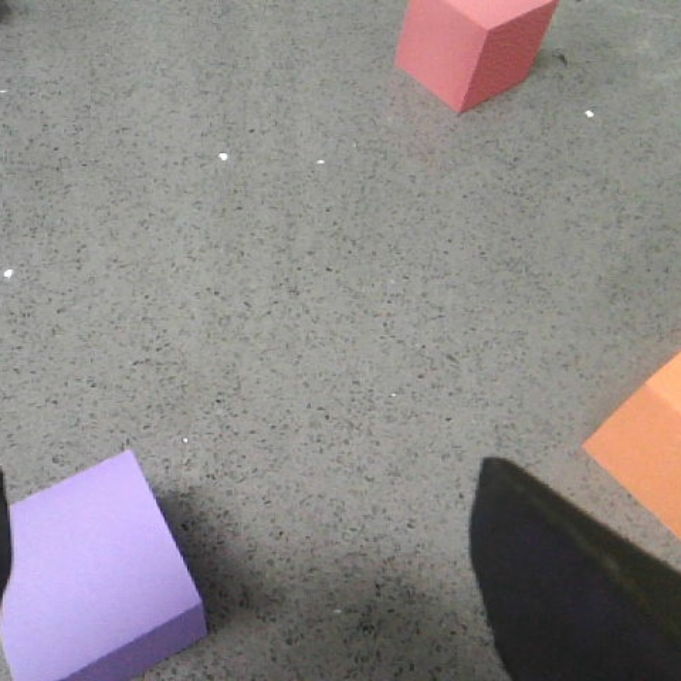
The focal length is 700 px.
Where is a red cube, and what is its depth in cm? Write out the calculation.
Pixel: (467, 50)
Edge pixels: (396, 56), (535, 56)
Size in pixels = 535 - 396 = 139 px
Actual size ≈ 8.5 cm
Depth = focal length · actual size / size in pixels = 700 · 8.5 / 139 = 42.8 cm
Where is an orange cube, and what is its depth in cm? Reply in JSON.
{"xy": [647, 446], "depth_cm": 28.7}
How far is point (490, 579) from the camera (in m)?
0.110
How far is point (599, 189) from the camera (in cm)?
41.2
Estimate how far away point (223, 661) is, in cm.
27.1
